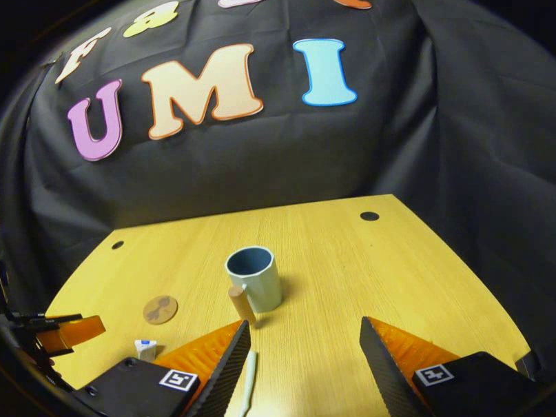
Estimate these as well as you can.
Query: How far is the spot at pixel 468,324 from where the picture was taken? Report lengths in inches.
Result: Depth: 7.8 in.
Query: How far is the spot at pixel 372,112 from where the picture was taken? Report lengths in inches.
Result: Depth: 24.5 in.
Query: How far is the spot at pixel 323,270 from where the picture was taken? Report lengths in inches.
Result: Depth: 16.3 in.
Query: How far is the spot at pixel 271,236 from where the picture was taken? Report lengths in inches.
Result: Depth: 22.6 in.
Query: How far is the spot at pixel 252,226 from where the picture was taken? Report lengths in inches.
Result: Depth: 25.3 in.
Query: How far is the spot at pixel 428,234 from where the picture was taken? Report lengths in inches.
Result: Depth: 18.0 in.
